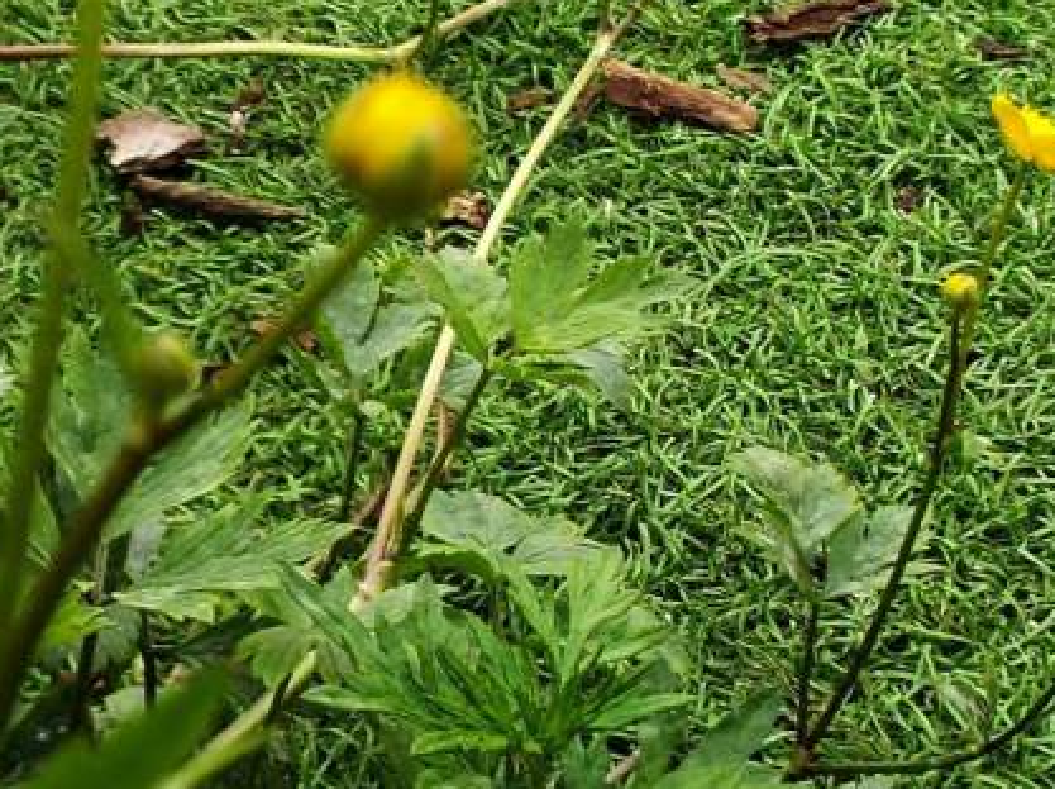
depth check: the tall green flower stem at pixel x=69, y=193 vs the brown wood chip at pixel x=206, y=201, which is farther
the brown wood chip
